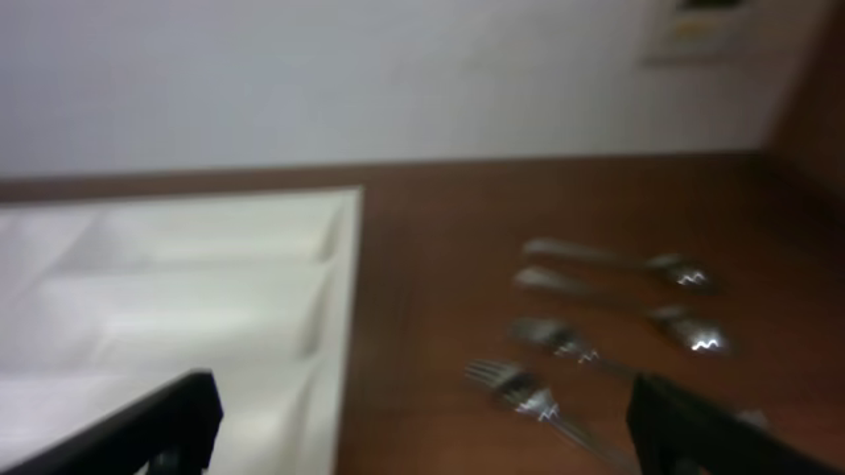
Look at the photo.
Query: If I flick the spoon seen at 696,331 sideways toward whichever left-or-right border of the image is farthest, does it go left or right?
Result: left
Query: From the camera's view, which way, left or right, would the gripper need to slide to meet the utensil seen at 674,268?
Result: right
